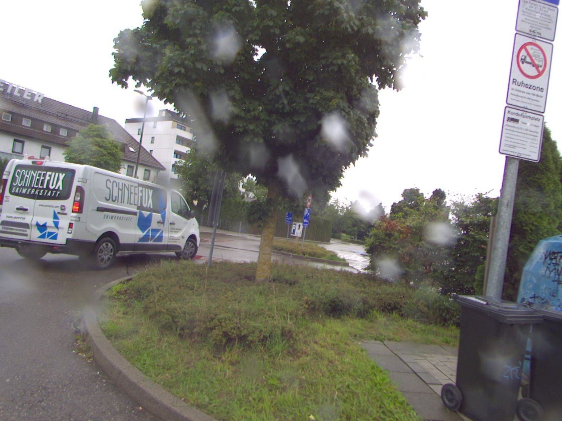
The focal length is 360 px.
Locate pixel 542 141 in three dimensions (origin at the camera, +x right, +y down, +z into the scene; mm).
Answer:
(3318, -843, 4319)

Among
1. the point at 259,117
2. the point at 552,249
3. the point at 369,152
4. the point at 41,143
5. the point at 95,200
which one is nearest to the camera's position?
the point at 552,249

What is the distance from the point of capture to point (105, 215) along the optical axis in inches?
291

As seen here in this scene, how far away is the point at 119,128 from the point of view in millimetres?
54793

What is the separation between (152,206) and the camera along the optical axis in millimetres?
9384

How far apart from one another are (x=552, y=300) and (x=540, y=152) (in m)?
2.06

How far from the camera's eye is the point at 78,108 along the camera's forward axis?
5119 centimetres

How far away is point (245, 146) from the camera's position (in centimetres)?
537

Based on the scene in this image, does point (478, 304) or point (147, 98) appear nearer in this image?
point (147, 98)

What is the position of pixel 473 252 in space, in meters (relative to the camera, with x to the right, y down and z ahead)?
(3.85, 0.81, 6.86)

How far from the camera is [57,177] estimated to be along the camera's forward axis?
6.87 m

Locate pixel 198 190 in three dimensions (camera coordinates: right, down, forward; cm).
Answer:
(-847, -199, 3764)

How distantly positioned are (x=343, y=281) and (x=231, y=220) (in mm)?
26319

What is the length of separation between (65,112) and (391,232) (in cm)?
5227

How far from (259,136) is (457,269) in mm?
6142

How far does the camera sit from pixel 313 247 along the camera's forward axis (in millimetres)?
19398

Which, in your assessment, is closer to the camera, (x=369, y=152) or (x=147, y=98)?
(x=147, y=98)

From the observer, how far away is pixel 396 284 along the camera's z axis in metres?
7.91

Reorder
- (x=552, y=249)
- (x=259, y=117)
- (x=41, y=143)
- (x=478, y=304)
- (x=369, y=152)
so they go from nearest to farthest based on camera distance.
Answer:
1. (x=552, y=249)
2. (x=259, y=117)
3. (x=478, y=304)
4. (x=369, y=152)
5. (x=41, y=143)

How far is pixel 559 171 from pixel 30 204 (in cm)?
862

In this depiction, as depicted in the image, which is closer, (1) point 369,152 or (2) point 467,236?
(1) point 369,152

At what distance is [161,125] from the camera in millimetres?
77670

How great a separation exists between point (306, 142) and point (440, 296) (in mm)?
3840
